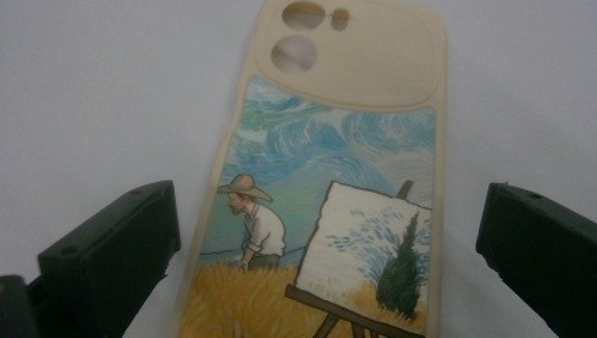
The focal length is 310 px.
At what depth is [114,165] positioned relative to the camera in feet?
0.391

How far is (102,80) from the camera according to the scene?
0.131 meters

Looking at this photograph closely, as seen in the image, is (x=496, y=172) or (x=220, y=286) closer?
(x=220, y=286)

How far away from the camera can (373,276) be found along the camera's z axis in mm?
92

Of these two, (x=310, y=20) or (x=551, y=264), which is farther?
(x=310, y=20)

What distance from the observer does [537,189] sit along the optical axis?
119 millimetres

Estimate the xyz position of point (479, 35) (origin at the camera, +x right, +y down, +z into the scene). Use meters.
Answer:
(0.085, -0.063, 0.143)

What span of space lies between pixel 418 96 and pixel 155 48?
11.5 cm

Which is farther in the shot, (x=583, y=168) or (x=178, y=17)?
(x=178, y=17)

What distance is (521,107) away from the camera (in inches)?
5.16

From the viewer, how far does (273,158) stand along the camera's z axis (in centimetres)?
10.5

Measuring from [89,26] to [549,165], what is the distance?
0.685 ft

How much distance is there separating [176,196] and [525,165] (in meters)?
0.138

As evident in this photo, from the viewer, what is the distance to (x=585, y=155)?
12.5 centimetres

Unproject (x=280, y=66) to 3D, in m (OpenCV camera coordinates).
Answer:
(-0.007, -0.040, 0.119)

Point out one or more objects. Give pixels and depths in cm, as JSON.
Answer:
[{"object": "case", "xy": [338, 141], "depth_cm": 10.8}]

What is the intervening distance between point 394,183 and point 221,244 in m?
0.060

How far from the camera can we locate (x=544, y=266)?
0.065m
